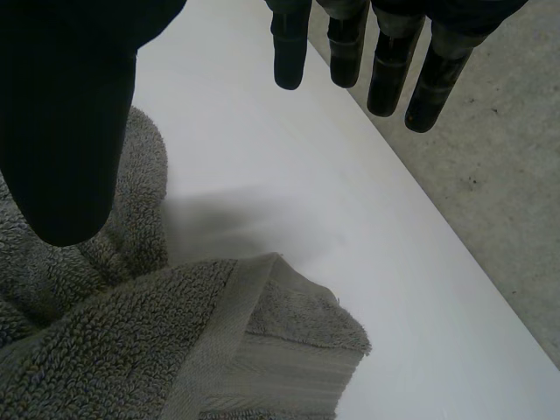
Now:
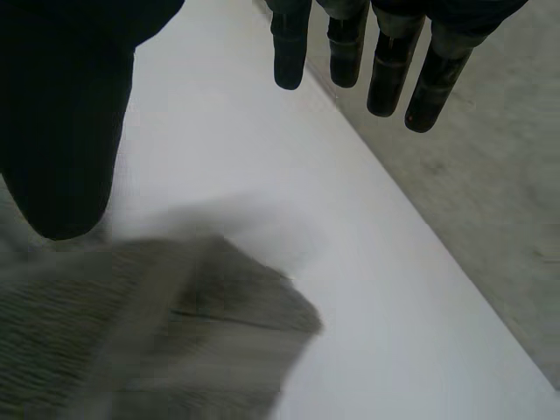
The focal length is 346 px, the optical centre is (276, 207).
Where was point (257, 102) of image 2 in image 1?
[295, 115]
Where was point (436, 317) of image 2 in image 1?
[471, 336]
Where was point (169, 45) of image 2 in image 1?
[212, 59]
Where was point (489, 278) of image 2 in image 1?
[525, 298]
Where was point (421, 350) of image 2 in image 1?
[457, 370]
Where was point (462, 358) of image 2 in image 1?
[498, 381]
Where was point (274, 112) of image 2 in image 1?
[310, 125]
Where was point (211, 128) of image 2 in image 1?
[252, 140]
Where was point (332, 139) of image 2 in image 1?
[366, 152]
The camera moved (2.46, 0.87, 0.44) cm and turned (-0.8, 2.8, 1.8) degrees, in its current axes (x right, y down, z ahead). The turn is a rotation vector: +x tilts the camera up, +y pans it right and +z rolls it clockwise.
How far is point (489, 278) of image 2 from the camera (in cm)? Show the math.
In image 1: (525, 298)
Lens distortion: small
Without the rotation = (525, 298) rotated by (0.8, -2.8, -1.8) degrees = (502, 283)
Disparity in x = 502 − 489 = 13 px
Pixels from centre = 502 − 276 = 226 px
Depth = (focal length × move right − pixels from centre × move ahead) ÷ disparity = (346 × 2.46 − 226 × 0.44) ÷ 13 = (851.16 − 99.44) ÷ 13 = 751.72 ÷ 13 = 57.8 cm
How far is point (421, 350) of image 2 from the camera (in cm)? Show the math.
In image 1: (457, 370)
Lens distortion: small
Without the rotation = (457, 370) rotated by (0.8, -2.8, -1.8) degrees = (440, 355)
Disparity in x = 440 − 421 = 19 px
Pixels from centre = 440 − 276 = 164 px
Depth = (focal length × move right − pixels from centre × move ahead) ÷ disparity = (346 × 2.46 − 164 × 0.44) ÷ 19 = (851.16 − 72.16) ÷ 19 = 779 ÷ 19 = 41.0 cm
